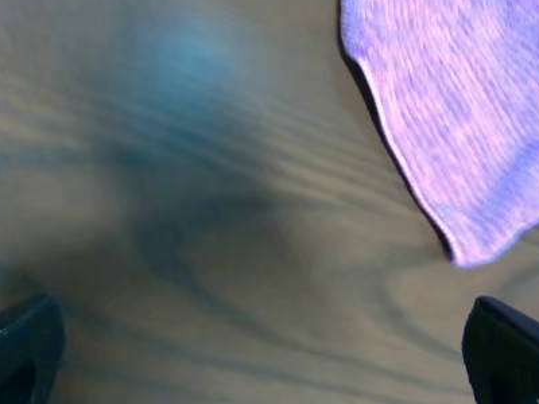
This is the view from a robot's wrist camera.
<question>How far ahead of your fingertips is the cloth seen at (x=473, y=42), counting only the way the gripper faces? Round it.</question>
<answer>26cm</answer>
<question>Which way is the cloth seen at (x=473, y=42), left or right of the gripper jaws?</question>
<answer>right</answer>
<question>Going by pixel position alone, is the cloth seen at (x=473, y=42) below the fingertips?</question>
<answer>no</answer>
